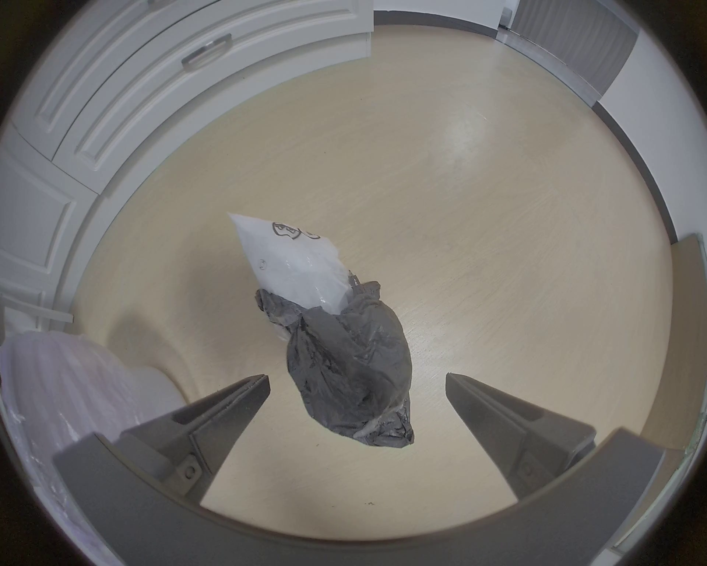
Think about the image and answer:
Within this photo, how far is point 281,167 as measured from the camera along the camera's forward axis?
24.7 cm

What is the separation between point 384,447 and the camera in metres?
0.168

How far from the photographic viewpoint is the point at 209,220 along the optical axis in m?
0.237

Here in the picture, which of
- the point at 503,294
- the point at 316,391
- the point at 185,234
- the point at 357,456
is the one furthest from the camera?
the point at 185,234

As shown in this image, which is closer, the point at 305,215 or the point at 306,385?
the point at 306,385

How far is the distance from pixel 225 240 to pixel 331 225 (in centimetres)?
15.0

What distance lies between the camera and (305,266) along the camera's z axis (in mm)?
141

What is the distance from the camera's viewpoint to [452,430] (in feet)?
0.548

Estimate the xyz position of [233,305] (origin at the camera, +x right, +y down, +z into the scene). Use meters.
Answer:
(-0.146, 0.026, 0.208)

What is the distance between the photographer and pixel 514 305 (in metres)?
0.192

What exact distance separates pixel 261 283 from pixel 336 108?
0.352m

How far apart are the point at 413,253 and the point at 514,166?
271 millimetres

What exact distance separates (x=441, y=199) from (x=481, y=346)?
18.5cm

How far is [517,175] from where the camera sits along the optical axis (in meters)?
0.230

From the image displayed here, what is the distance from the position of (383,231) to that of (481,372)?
19.8cm

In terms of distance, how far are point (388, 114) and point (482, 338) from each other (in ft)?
1.236

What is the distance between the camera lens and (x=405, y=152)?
0.242 meters

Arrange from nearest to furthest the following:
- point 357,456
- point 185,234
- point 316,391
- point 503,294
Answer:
1. point 316,391
2. point 357,456
3. point 503,294
4. point 185,234

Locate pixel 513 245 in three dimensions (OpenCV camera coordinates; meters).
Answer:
(0.214, -0.051, 0.207)

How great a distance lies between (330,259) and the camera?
0.157 meters

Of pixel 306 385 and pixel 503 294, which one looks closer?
pixel 306 385

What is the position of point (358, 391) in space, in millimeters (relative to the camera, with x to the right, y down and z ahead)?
(2, 49, 80)

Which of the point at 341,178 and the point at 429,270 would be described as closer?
the point at 429,270
